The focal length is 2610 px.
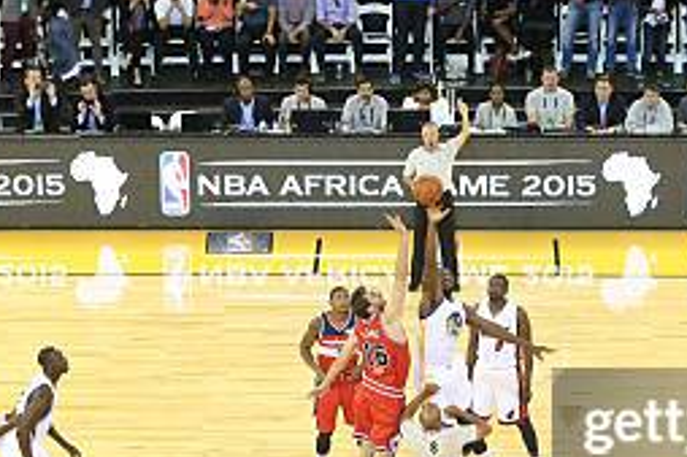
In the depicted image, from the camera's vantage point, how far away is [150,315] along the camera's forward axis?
25.7 m

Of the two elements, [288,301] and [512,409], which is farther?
[288,301]

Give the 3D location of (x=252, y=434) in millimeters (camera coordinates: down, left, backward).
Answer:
(1764, 777, -22392)

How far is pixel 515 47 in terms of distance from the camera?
102ft

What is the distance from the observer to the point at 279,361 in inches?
956

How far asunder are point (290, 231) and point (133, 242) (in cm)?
170

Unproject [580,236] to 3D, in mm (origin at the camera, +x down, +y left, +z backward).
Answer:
(87, -2557, -28154)

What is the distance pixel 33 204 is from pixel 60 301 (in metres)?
2.76

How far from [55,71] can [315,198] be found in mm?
4292

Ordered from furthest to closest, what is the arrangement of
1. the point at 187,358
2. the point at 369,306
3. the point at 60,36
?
the point at 60,36, the point at 187,358, the point at 369,306

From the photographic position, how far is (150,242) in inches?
1113

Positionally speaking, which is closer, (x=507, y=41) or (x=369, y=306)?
(x=369, y=306)

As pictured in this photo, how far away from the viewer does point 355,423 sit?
19797 millimetres

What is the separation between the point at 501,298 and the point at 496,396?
0.83 m

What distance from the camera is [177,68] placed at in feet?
104

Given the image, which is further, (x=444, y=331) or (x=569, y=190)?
(x=569, y=190)

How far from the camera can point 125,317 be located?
25.7 meters

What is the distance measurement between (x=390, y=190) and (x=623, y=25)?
428 cm

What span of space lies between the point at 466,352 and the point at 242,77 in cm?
1081

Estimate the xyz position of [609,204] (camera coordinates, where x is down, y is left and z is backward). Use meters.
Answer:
(-0.26, -2.89, -28.26)

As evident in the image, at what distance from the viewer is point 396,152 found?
28071 mm

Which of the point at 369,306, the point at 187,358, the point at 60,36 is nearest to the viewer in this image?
the point at 369,306

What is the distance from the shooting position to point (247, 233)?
2833 cm
